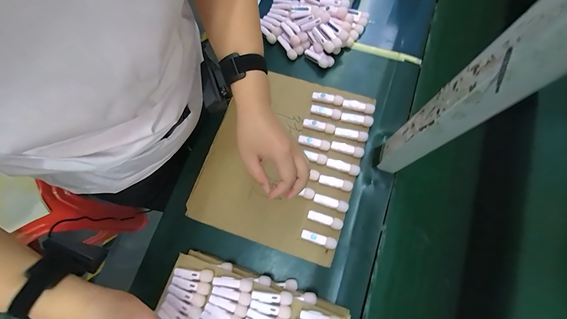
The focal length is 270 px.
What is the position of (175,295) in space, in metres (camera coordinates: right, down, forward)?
(-0.176, 0.221, 0.440)

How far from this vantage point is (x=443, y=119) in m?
0.304

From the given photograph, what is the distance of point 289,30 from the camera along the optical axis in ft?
1.975

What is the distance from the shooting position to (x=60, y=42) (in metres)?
0.187

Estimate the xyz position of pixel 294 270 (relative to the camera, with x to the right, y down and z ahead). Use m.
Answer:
(0.020, 0.203, 0.493)

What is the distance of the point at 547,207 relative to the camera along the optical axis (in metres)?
0.560

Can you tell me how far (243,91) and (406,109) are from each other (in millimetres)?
374

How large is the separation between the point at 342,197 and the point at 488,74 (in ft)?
1.072

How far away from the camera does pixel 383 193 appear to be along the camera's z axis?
52.2 centimetres

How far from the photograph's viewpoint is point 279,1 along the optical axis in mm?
637

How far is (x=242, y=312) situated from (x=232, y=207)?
184 millimetres

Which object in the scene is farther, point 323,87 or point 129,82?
point 323,87

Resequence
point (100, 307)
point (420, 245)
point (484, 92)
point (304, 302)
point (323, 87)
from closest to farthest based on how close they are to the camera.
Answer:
point (484, 92) → point (100, 307) → point (304, 302) → point (420, 245) → point (323, 87)

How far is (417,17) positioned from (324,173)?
1.448 feet

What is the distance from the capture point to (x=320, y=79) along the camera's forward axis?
611 millimetres

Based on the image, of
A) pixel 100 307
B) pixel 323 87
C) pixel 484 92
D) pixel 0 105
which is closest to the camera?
pixel 0 105

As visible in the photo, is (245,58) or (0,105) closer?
(0,105)

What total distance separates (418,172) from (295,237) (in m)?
0.266

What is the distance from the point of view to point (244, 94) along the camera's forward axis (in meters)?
0.358

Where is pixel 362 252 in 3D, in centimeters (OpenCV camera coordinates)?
(14.6, 17.2, 49.9)

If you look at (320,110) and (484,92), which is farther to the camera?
(320,110)

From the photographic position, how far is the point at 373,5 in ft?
2.207

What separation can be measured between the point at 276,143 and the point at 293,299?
262 mm
